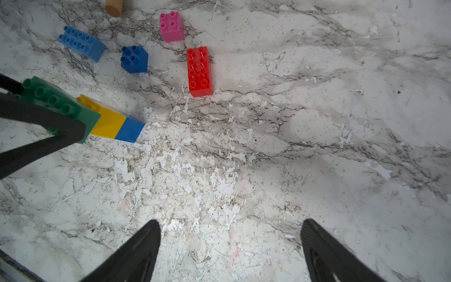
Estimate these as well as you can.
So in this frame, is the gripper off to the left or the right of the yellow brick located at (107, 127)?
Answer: right
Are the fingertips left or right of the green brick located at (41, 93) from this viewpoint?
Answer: right
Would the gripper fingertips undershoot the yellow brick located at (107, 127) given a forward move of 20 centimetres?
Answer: no
